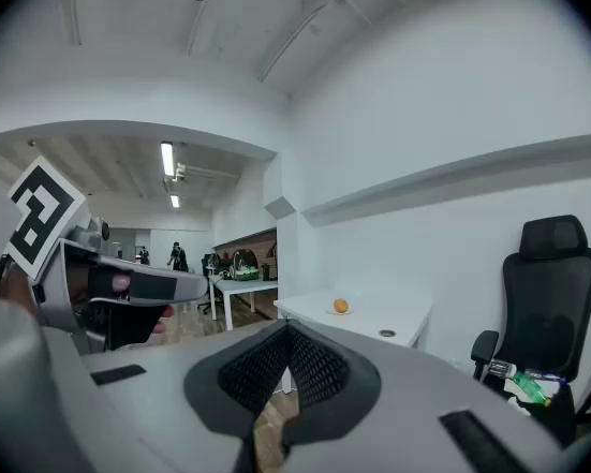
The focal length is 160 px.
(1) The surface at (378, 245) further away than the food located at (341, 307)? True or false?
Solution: True.
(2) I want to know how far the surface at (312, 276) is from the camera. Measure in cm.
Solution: Around 153.1 cm.
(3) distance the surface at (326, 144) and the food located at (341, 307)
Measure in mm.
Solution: Around 1237 mm.
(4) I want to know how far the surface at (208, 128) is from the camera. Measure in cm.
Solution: Around 120.2 cm.
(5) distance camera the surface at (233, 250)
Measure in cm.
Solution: Around 413.2 cm.
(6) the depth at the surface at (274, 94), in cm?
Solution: Around 163.0 cm.
